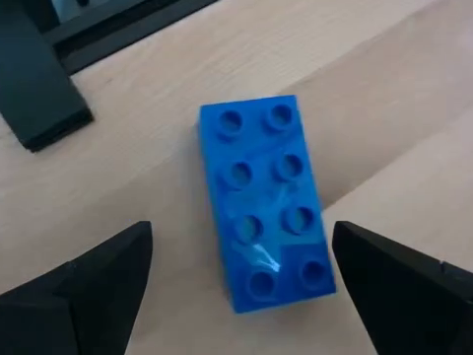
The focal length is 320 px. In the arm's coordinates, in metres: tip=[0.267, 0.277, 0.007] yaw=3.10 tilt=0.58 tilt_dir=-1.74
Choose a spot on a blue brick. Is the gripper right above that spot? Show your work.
Blue brick: pixel (267, 201)
Where the gripper would land: (242, 232)
Offset right in the picture ≈ 0.003 m
Offset up in the picture ≈ 0.007 m
Picture right, in the arm's axes = (cos(yaw), sin(yaw)) = (cos(3.10), sin(3.10)) = (-0.999, 0.042)
Picture up, in the arm's axes = (-sin(yaw), cos(yaw)) = (-0.042, -0.999)
Move = offset right × picture right + offset up × picture up = 0.003 × (-0.999, 0.042) + 0.007 × (-0.042, -0.999) = (-0.003, -0.007) m
New position = tip + move = (0.267, 0.277) + (-0.003, -0.007) = (0.264, 0.270) m
Length of the move = √((-0.003)² + (-0.007)²) = 0.008 m
Lined up (within 0.02 m)? 0.008 < 0.02, so yes
